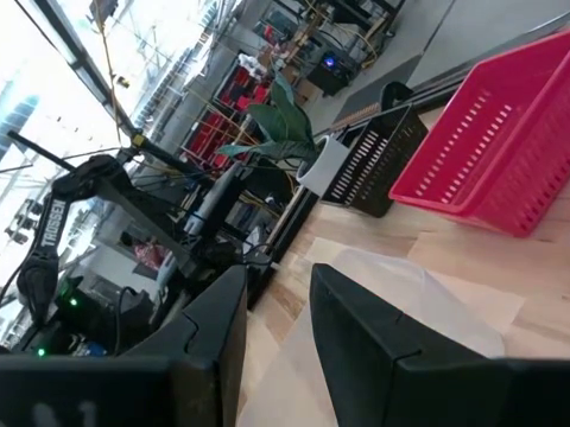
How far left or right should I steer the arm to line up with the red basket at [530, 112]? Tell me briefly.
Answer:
Estimate: 182 mm to the right.
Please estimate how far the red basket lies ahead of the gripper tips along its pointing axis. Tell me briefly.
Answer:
Around 170 mm forward.
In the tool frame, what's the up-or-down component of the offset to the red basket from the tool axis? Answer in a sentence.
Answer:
Offset is 31 mm up.
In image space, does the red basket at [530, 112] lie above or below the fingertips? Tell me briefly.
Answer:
The red basket at [530, 112] appears above the fingertips in the picture.
